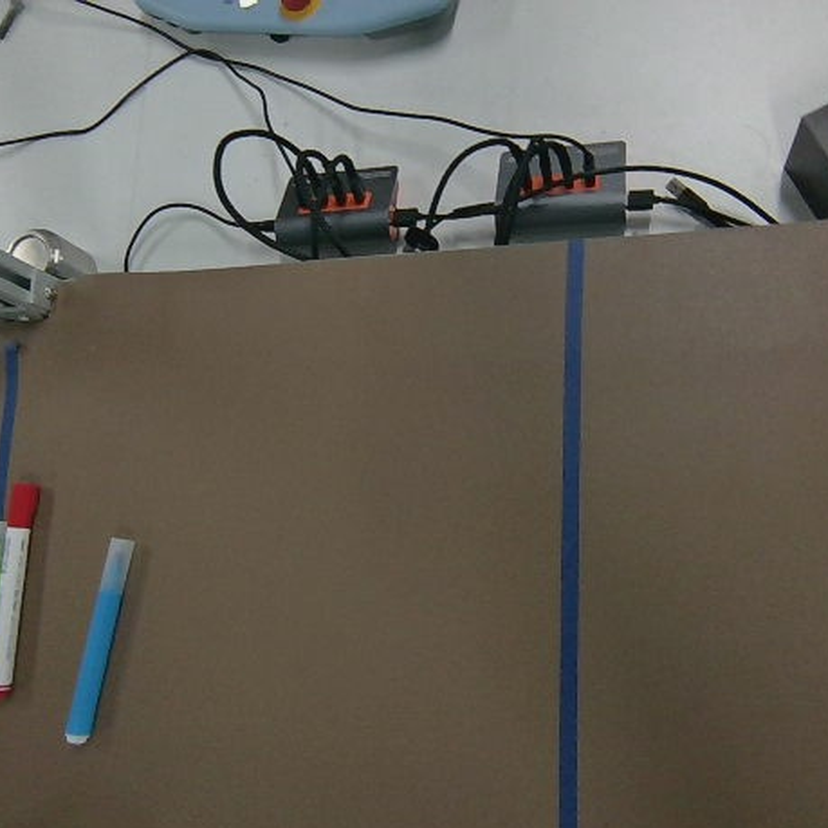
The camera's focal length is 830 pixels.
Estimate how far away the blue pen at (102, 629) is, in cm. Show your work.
True size: about 13.2 cm
Edge pixels: (76, 743), (123, 539)
Size in the image = sqrt((123 - 76)^2 + (743 - 539)^2) = 209 px
Distance = focal length * true size / size in the image = 830 * 13.2 / 209 = 52.4 cm
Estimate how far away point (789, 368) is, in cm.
47.9
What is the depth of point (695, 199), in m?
0.61
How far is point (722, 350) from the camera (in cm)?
49.1
